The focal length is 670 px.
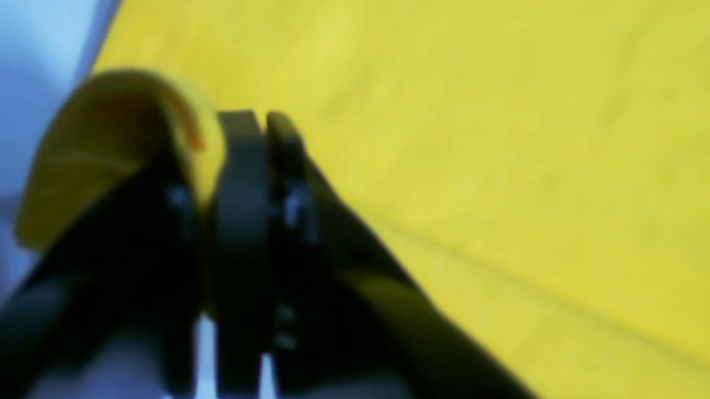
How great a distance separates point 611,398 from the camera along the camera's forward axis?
0.199 meters

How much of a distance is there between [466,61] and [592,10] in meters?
0.046

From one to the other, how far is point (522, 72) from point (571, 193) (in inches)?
1.42

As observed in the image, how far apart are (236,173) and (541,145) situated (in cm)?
12.5

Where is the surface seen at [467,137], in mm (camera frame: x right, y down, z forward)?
(29, -17, 191)

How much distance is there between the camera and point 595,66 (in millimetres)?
209

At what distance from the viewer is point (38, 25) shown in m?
0.153

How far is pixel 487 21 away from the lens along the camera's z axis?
0.199m

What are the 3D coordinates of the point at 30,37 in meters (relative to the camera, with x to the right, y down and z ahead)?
(-0.079, -0.040, 0.151)

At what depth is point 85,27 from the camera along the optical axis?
6.17 inches

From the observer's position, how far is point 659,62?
21.7 centimetres

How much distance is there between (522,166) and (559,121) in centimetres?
1.8

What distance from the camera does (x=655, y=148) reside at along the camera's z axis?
0.690 ft

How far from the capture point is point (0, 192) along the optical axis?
0.470ft

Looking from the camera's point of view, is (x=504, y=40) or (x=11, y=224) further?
(x=504, y=40)

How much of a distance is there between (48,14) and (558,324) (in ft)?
0.519

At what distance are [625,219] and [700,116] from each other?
0.042 meters

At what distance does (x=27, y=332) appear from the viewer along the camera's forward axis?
64 millimetres

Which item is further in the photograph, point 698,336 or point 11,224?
point 698,336

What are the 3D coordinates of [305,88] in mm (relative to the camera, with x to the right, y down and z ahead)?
(-14, -29, 176)

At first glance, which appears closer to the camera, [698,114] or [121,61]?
[121,61]
